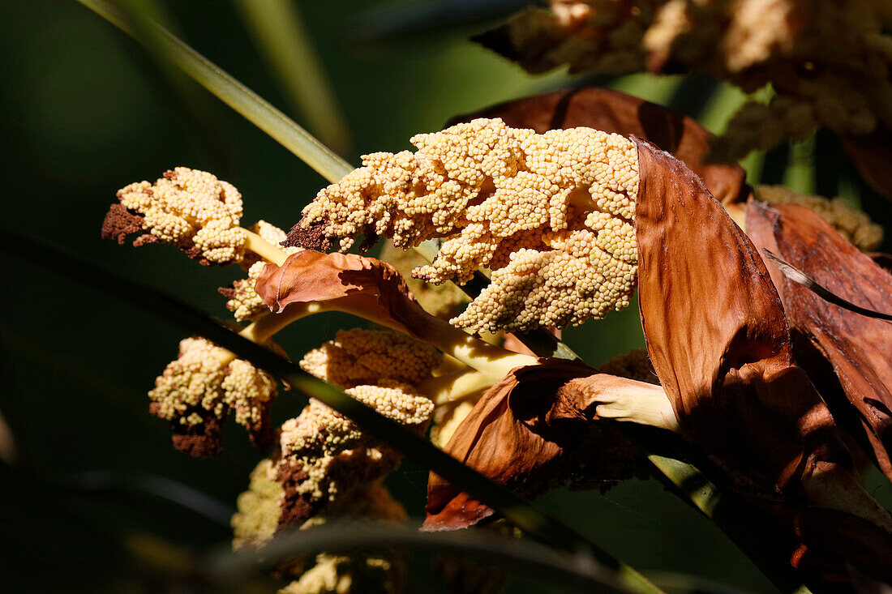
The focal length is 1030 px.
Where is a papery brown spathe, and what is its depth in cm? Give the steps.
Position in the image: (721, 334)
Edges: (638, 141), (785, 486)
Size in pixels = √((785 - 638)² + (486 - 141)²) = 375 px
Actual size ≈ 16.6 cm
Depth = focal length · actual size / size in pixels = 1030 · 16.6 / 375 = 45.6 cm
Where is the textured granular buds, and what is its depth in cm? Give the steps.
Position in the image: (503, 218)
Edges: (321, 191), (634, 239)
Size in pixels = √((634 - 321)² + (239 - 191)²) = 317 px
Actual size ≈ 14.3 cm
Depth = focal length · actual size / size in pixels = 1030 · 14.3 / 317 = 46.5 cm
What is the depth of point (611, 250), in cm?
46.6
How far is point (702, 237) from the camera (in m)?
0.456
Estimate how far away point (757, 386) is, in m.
0.458
